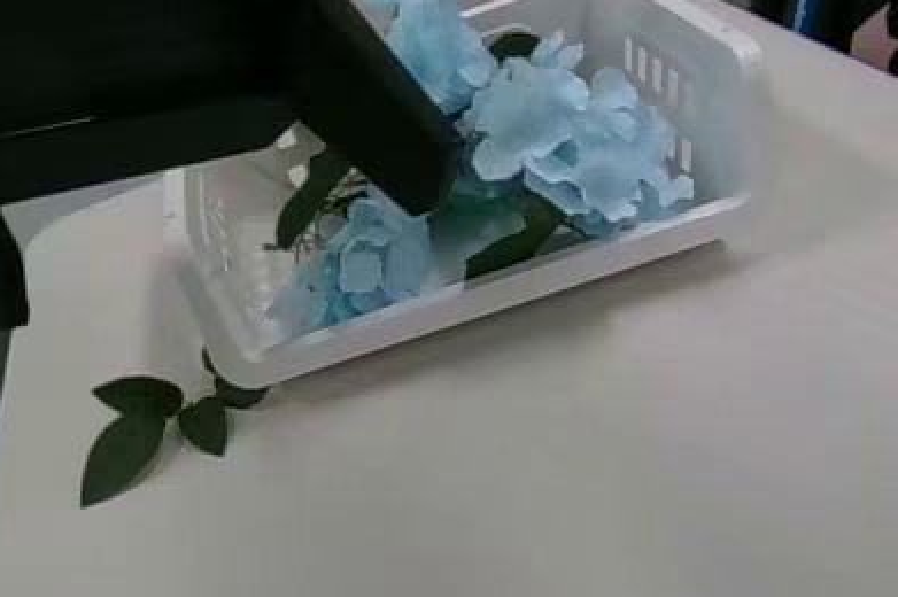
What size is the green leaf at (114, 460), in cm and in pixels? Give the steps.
Actual size ≈ 6.5 cm
Edge pixels: (81, 494), (154, 421)
Apparent size = √((154 − 81)² + (494 − 421)²) = 103 px
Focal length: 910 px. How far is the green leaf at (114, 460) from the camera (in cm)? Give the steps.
Distance from the camera = focal length × actual size / apparent size = 910 × 6.5 / 103 = 57.4 cm
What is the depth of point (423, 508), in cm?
48.5
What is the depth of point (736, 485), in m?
0.44
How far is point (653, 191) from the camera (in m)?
0.55
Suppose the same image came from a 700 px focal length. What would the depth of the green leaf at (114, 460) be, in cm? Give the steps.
Distance from the camera = focal length × actual size / apparent size = 700 × 6.5 / 103 = 44.2 cm
